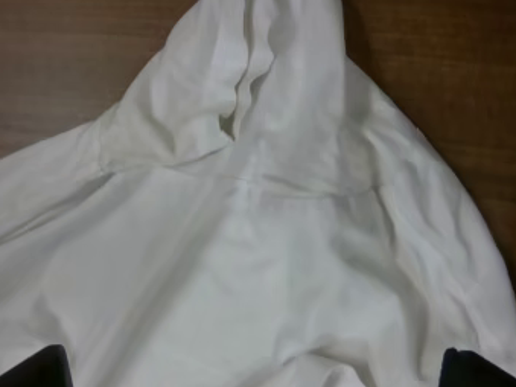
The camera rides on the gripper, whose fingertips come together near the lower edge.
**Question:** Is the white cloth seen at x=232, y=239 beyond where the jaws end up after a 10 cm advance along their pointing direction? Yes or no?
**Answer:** yes

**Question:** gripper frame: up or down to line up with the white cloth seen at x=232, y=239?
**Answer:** down

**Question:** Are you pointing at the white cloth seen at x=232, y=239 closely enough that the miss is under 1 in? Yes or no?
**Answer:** no

